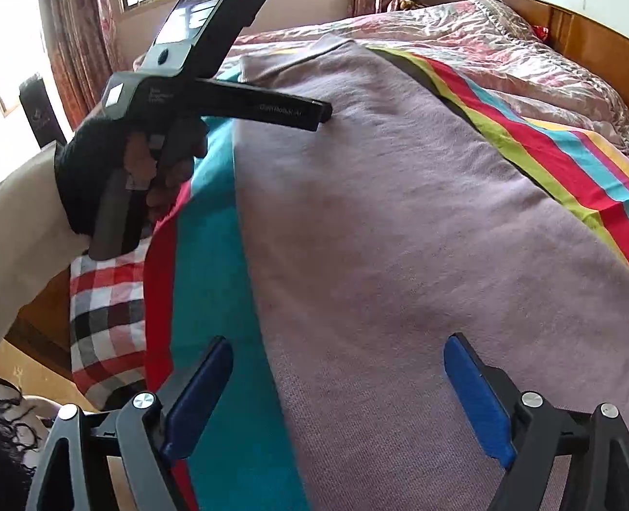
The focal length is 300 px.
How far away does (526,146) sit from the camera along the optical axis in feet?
0.766

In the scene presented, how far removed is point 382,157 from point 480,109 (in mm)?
214

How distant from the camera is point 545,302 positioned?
117 millimetres

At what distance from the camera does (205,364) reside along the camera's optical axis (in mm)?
93

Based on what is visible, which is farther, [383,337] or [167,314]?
[167,314]

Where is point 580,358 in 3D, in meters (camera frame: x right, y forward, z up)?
(0.128, 0.095, -0.050)

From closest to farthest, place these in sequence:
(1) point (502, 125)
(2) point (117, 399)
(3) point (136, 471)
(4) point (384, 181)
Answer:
(3) point (136, 471) → (4) point (384, 181) → (1) point (502, 125) → (2) point (117, 399)

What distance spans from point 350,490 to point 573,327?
0.132 m

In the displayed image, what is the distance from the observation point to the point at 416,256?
0.146 meters

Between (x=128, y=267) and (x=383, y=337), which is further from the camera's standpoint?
(x=128, y=267)

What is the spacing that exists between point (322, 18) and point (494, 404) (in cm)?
227.5

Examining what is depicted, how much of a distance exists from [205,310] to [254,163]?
114 millimetres

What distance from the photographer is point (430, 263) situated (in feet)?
0.460

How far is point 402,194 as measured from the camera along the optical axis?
0.176m

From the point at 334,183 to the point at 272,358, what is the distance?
0.117 metres

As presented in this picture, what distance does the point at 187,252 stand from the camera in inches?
7.23

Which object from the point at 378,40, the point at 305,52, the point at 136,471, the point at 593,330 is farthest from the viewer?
the point at 378,40

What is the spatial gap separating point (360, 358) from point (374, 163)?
5.34 inches

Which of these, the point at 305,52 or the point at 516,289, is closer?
the point at 516,289

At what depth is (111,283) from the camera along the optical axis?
1.307 feet

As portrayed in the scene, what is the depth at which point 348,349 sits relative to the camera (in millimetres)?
117

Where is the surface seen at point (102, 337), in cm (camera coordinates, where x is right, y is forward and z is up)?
(-31.7, 34.6, -11.7)

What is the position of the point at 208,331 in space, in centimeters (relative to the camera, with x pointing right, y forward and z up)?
(-5.7, 14.8, -4.0)
